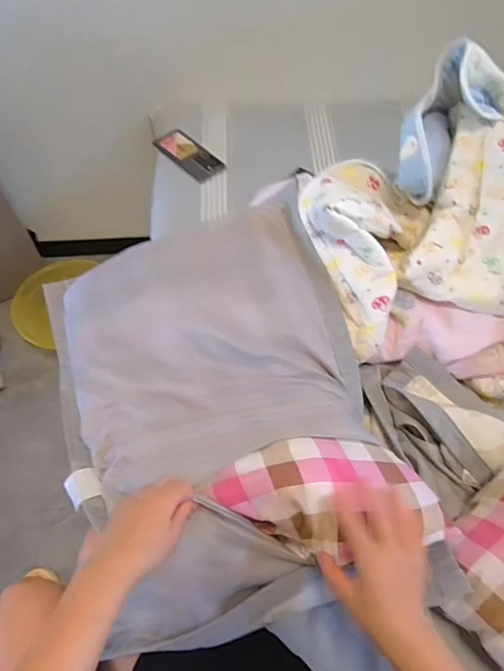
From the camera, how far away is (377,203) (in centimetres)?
68.9

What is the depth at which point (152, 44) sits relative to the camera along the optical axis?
1.229 metres

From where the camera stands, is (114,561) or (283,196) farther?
(283,196)

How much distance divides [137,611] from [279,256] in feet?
1.616

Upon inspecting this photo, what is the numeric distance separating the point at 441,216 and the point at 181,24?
37.50 inches

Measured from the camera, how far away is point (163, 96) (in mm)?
1271

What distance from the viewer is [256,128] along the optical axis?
3.478 ft

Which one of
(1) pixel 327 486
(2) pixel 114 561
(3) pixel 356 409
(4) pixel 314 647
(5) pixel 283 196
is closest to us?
(2) pixel 114 561

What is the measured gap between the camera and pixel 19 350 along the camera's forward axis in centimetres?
123.5

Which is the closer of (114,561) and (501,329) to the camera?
(114,561)

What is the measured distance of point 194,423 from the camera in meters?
0.611

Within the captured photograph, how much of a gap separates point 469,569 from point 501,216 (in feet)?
1.504

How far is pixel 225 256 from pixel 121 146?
0.812m

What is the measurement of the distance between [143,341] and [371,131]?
0.866 meters

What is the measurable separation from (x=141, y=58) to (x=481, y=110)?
94.6 centimetres

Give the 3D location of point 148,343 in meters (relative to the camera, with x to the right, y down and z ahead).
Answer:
(-0.147, 0.013, 0.651)

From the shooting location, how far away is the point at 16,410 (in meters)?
1.168

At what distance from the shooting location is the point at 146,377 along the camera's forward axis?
2.101 ft

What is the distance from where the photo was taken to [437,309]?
0.646 meters

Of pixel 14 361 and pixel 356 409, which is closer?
pixel 356 409

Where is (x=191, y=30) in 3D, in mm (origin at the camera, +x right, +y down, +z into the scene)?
(-151, -772, 1220)

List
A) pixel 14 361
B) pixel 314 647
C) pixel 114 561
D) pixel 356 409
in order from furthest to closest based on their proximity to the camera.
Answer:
pixel 14 361
pixel 356 409
pixel 314 647
pixel 114 561

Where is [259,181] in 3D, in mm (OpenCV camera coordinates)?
(18, -321, 973)
